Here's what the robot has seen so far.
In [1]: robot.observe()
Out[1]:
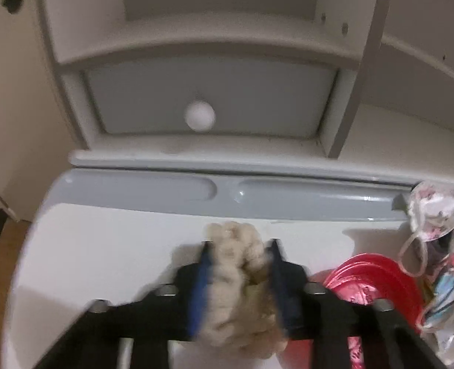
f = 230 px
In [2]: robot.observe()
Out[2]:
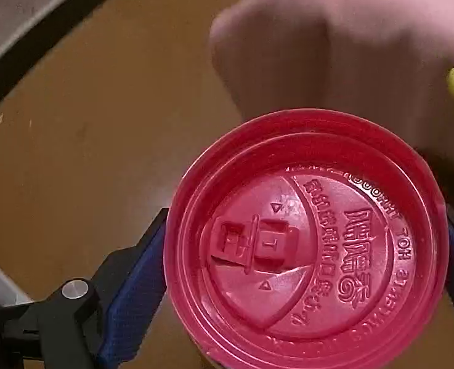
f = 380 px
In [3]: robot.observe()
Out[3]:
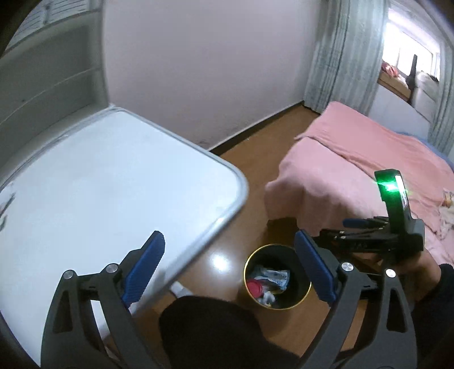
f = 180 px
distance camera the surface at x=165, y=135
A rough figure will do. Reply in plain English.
25 cm, roughly.
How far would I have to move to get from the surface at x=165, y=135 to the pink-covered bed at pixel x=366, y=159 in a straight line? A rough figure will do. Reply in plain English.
Close to 100 cm.
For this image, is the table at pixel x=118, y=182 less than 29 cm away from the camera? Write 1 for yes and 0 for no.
1
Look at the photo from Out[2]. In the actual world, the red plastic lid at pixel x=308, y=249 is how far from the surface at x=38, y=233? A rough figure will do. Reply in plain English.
Looks like 66 cm.
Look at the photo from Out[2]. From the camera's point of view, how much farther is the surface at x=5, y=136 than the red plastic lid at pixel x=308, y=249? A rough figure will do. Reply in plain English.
Approximately 61 cm.
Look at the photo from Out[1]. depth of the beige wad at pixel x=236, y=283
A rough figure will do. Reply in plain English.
Roughly 11 cm.
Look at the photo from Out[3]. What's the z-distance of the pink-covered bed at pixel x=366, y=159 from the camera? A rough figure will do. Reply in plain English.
That's 74 cm.
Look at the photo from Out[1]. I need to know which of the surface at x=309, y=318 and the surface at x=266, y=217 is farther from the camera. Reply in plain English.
That would be the surface at x=266, y=217.
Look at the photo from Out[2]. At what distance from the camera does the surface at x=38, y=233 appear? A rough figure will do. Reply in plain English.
Around 65 cm.
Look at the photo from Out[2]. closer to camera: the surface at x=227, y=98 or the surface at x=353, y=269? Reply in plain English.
The surface at x=353, y=269, I think.
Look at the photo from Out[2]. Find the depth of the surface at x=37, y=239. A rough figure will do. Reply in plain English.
I'd say 64 cm.
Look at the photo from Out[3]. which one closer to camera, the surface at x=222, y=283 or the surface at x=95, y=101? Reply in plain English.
The closer one is the surface at x=95, y=101.
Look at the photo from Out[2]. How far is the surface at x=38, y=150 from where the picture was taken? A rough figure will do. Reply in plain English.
I'd say 72 cm.
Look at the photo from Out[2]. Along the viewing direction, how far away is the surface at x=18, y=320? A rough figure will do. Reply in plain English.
8 cm, roughly.
